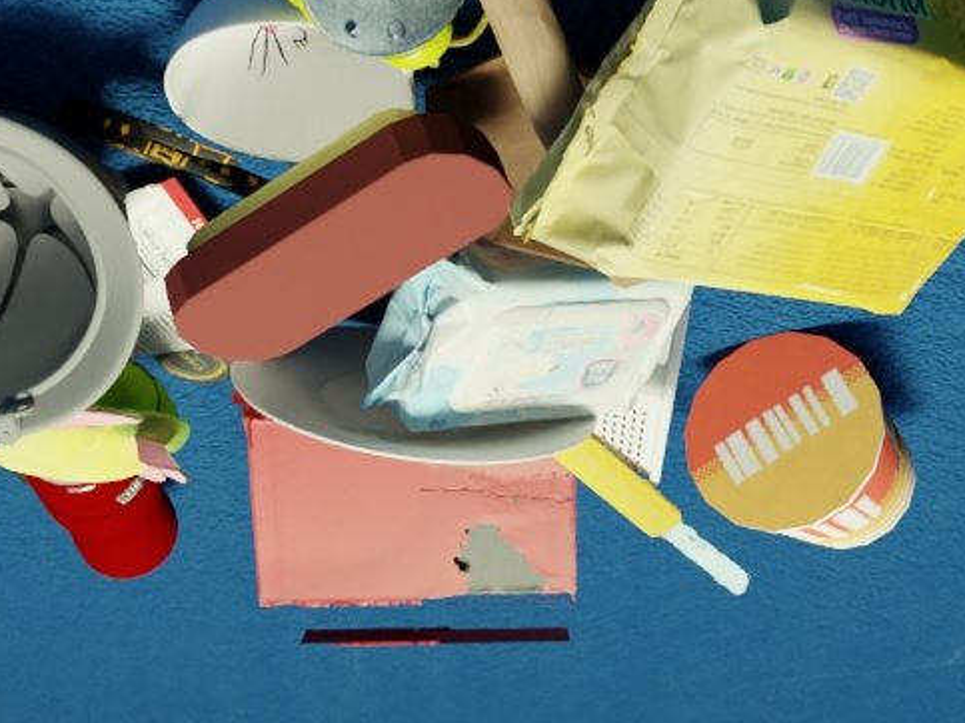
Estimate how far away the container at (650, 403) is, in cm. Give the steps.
Opposite edges: (688, 293), (654, 483)
Actual span ~ 11.8 cm
Span in the image = sqrt((688 - 654)**2 + (483 - 293)**2) = 193 px
Focal length ~ 1830 px
Distance = focal length * actual span / span in the image = 1830 * 11.8 / 193 = 111.9 cm
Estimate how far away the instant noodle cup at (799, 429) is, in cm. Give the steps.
Opposite edges: (685, 457), (911, 459)
Actual span ~ 14.3 cm
Span in the image = sqrt((911 - 685)**2 + (459 - 457)**2) = 226 px
Distance = focal length * actual span / span in the image = 1830 * 14.3 / 226 = 115.8 cm
